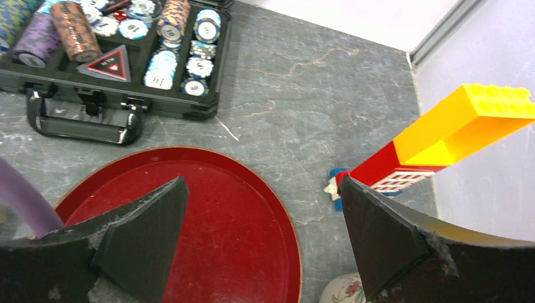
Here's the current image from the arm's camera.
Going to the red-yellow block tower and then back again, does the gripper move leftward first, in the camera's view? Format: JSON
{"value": "no"}
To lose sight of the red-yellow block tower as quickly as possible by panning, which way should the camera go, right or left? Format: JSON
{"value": "left"}
